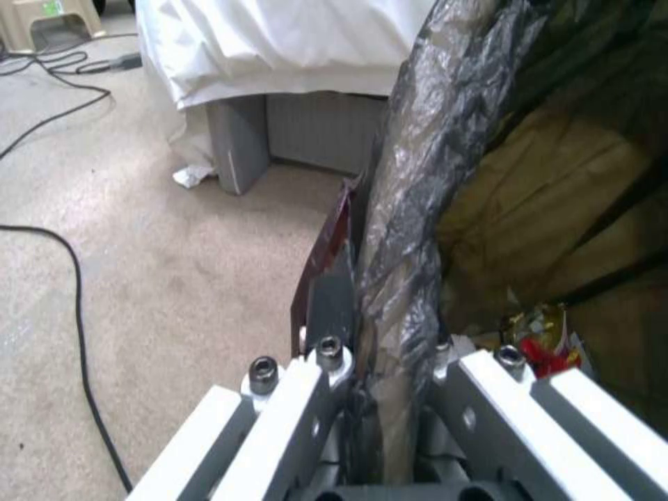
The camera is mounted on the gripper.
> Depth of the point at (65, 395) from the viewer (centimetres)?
Approximately 45.1 cm.
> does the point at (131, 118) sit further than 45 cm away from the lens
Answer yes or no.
Yes.
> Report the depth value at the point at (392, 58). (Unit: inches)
Approximately 18.9 in.
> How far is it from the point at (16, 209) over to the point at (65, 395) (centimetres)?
Approximately 45.6 cm.
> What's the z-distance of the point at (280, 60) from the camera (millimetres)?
Approximately 543 mm.
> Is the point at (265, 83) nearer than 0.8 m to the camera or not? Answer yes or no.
Yes.
